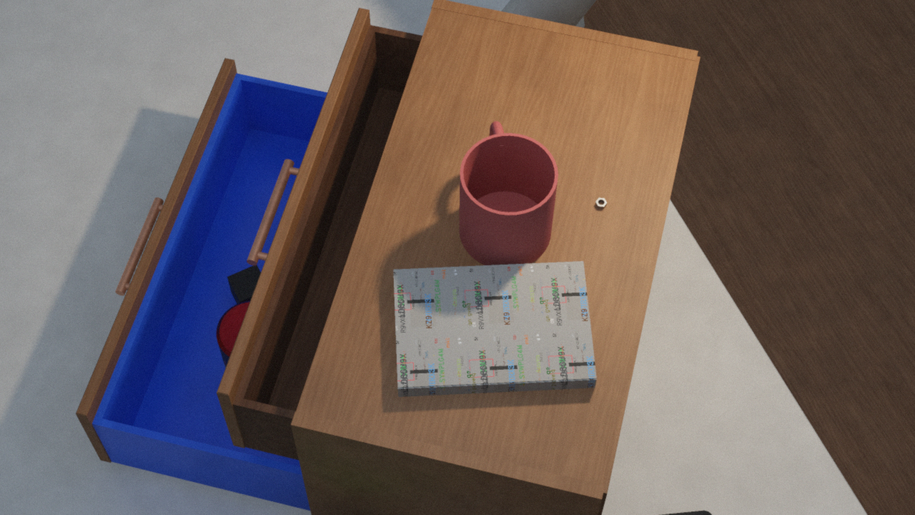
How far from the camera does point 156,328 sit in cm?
161.7

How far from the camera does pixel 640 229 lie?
1413 mm

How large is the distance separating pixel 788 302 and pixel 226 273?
120.8cm

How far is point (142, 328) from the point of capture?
1571mm

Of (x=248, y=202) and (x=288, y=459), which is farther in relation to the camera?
(x=248, y=202)

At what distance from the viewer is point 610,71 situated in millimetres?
1509

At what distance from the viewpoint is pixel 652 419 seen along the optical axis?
5.371 feet

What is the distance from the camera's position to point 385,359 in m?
1.341

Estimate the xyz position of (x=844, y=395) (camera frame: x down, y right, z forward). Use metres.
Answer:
(0.235, 0.657, 2.471)

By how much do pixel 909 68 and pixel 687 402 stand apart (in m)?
1.428

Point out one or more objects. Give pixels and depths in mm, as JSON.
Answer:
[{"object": "book", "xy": [492, 329], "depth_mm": 1337}]

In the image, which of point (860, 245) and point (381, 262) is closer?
point (381, 262)

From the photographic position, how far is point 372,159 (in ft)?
5.316

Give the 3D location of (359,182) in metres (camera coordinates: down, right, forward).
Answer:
(-0.082, -0.108, 1.604)

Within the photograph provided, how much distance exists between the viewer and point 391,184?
1437 millimetres

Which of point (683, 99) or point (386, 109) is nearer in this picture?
point (683, 99)

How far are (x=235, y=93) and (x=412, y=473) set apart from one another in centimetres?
59.0

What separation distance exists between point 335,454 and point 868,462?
1340mm
